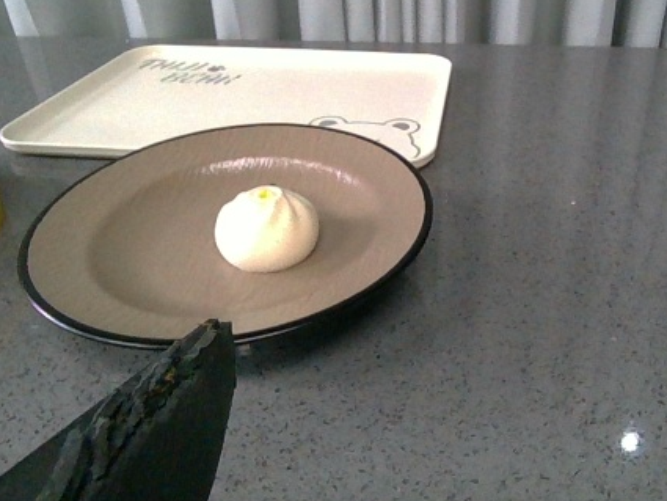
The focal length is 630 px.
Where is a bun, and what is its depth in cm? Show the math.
Location: (269, 226)
Opposite edges: (214, 229), (319, 229)
Size in the image = 319 - 214 = 105 px
Actual size ≈ 5.8 cm
Distance from the camera = focal length * actual size / size in the image = 630 * 5.8 / 105 = 34.8 cm
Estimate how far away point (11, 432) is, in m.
0.279
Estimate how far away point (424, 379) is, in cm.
30.7
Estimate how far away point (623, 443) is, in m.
0.275
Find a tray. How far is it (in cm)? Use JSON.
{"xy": [236, 98], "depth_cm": 62.4}
